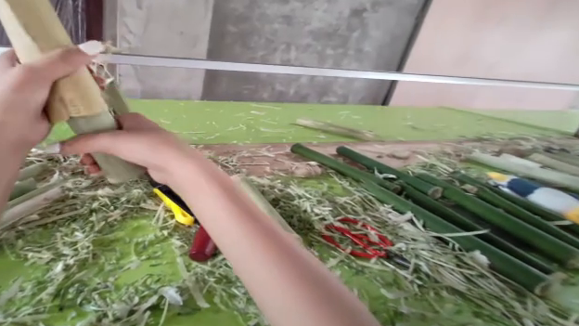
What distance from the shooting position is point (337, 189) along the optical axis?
63.0 cm

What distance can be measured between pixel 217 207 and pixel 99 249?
0.221m

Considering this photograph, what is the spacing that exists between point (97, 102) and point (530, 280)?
0.532m

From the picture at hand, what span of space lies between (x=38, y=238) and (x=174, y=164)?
0.864 feet

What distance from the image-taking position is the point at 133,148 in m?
0.206

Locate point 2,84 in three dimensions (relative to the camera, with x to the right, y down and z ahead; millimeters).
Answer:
(-185, -65, 144)

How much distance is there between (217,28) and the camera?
186.9 centimetres

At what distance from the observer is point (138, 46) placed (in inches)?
51.78

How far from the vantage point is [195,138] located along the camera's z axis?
0.759 m

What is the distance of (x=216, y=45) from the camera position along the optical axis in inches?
77.79

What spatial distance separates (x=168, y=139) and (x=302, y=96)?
9.154 feet

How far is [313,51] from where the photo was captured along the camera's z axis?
2599 millimetres

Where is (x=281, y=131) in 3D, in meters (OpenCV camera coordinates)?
(-0.026, -0.132, 0.969)

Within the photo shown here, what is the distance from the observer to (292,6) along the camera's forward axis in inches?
85.08

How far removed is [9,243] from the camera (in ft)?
0.969

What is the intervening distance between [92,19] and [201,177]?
6.356 ft

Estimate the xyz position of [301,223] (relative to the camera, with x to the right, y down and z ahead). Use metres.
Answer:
(0.012, 0.114, 0.474)
